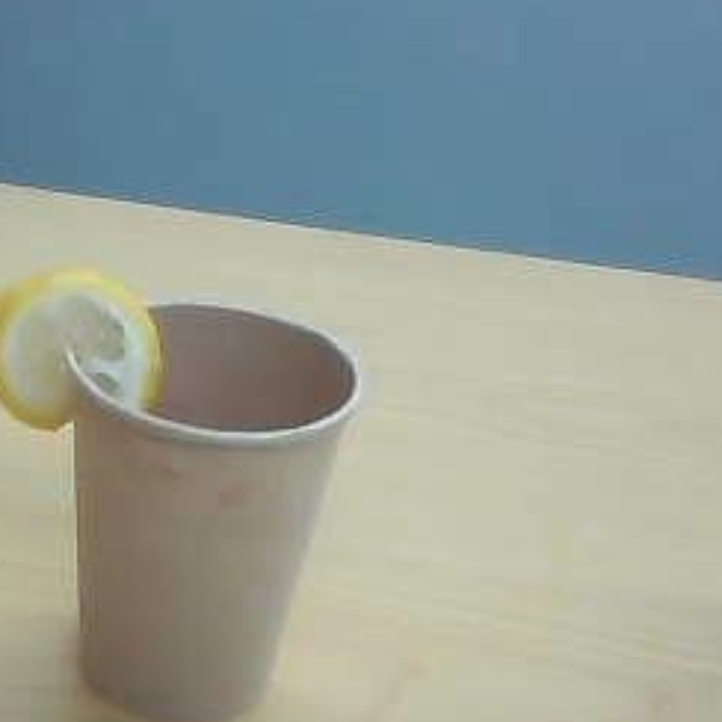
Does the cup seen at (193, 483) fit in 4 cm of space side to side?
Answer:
no
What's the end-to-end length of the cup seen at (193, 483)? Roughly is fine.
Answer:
11 cm
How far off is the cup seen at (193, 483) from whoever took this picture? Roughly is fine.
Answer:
31 cm
